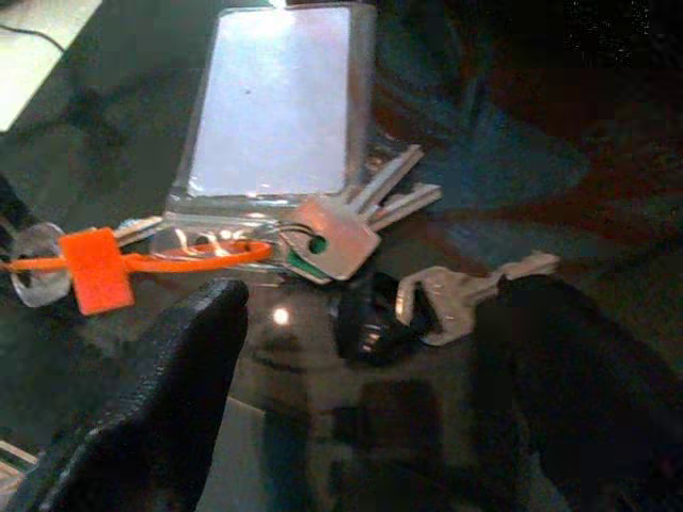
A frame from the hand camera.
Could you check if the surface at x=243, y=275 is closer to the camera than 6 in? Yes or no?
yes
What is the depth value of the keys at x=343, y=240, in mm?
about 119 mm
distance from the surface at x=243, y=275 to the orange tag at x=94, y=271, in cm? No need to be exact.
about 4 cm
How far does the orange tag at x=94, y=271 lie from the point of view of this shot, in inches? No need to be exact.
about 5 in
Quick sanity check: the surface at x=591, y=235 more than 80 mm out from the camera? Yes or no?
yes
